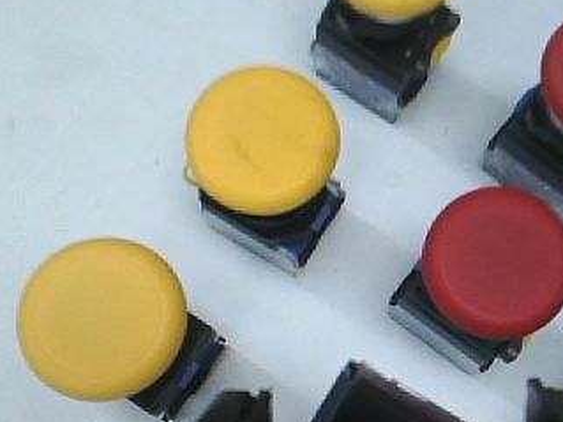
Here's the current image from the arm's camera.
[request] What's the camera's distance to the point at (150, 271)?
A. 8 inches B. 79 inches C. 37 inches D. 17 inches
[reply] A. 8 inches
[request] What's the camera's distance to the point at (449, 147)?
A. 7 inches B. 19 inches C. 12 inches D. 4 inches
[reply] C. 12 inches
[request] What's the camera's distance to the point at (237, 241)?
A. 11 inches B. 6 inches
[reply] A. 11 inches
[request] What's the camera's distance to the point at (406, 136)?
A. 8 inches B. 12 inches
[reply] B. 12 inches
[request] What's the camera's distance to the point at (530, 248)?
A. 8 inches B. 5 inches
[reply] A. 8 inches
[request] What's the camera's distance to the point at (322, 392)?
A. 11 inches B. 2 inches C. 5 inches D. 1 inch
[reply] A. 11 inches
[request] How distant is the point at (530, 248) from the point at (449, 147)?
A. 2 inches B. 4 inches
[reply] B. 4 inches
